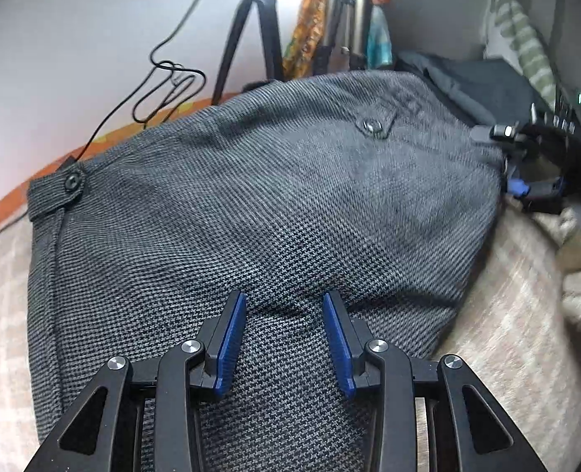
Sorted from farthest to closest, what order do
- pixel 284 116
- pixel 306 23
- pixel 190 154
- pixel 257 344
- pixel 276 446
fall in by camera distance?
pixel 306 23 → pixel 284 116 → pixel 190 154 → pixel 257 344 → pixel 276 446

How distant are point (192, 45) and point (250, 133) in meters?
0.16

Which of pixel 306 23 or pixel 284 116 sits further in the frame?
pixel 306 23

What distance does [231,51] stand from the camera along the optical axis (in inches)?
8.96

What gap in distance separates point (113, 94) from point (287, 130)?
0.23 metres

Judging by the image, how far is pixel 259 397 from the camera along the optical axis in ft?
0.30

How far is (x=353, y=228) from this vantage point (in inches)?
5.02

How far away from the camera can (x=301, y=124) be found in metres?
0.19

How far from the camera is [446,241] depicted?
0.13m

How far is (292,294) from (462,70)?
44.8 centimetres

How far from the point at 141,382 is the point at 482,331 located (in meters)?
0.18

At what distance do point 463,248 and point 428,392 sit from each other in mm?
102

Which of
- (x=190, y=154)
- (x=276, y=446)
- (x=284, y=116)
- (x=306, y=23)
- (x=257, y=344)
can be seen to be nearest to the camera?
(x=276, y=446)

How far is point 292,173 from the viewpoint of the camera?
15.5cm

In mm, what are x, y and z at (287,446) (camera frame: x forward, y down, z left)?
(78, 85, 1)

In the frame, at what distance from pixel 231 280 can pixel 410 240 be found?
0.319 ft

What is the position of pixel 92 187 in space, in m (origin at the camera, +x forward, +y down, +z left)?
(0.147, -0.036, 0.147)

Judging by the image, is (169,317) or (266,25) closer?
(169,317)

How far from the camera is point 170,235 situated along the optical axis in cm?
13.3

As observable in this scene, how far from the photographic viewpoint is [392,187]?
0.502ft

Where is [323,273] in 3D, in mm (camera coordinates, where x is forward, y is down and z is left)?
(117, 17, -15)

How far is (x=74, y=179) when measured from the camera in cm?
14.4

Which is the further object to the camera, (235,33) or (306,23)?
(306,23)
